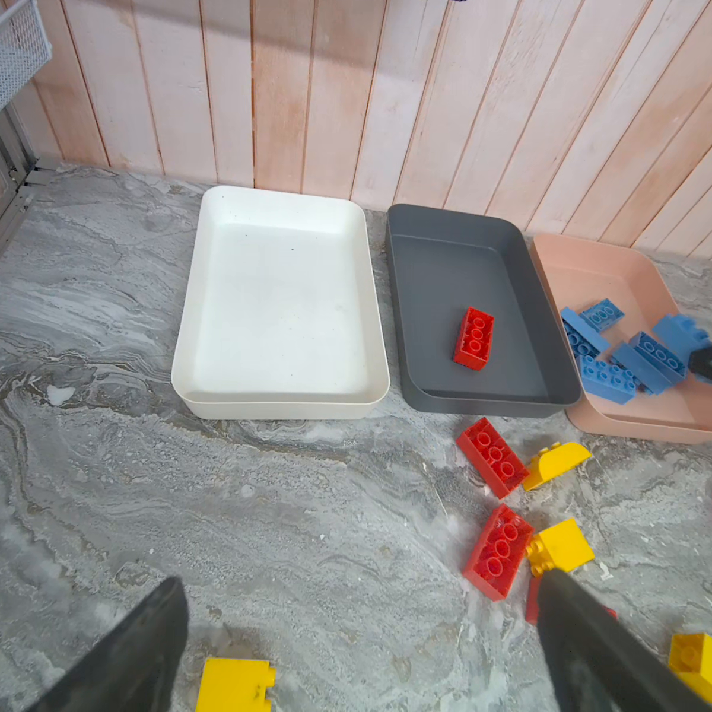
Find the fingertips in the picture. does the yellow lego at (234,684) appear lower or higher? Lower.
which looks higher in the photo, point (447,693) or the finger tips The finger tips.
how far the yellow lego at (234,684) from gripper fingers 0.207 meters.
